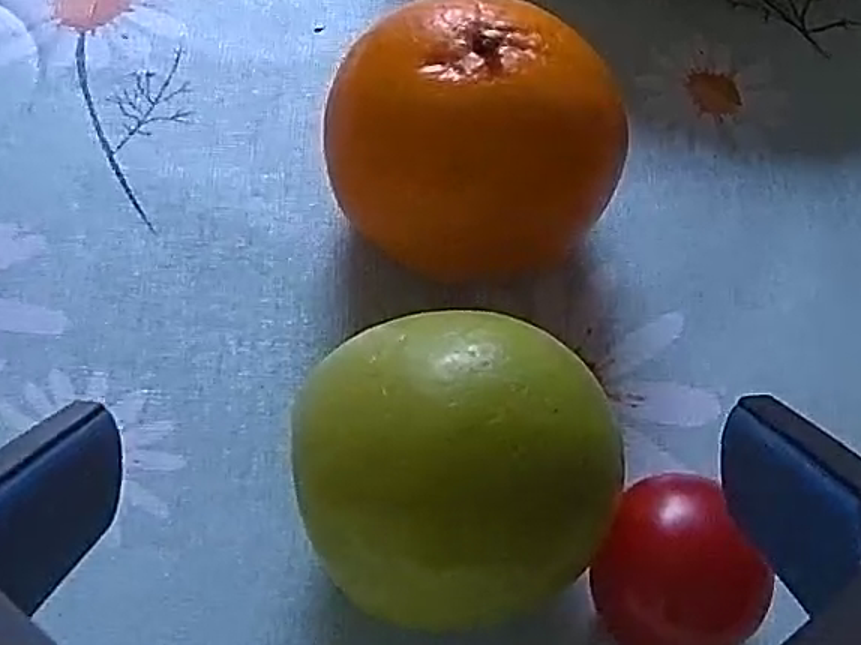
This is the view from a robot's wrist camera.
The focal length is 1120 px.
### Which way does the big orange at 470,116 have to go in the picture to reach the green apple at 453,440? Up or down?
down

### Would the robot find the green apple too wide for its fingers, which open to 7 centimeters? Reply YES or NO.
NO

